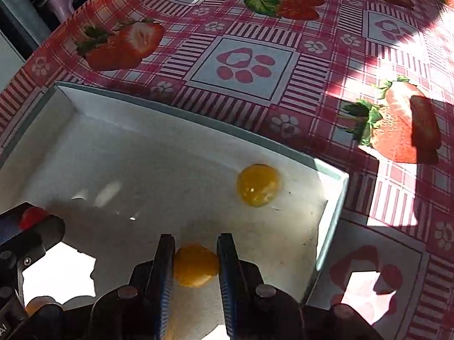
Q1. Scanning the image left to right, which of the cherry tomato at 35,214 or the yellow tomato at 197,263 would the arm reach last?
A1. the yellow tomato

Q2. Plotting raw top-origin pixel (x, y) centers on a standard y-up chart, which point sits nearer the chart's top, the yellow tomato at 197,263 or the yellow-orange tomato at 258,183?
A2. the yellow tomato

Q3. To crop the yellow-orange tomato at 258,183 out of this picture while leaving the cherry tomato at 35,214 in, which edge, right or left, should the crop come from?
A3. right

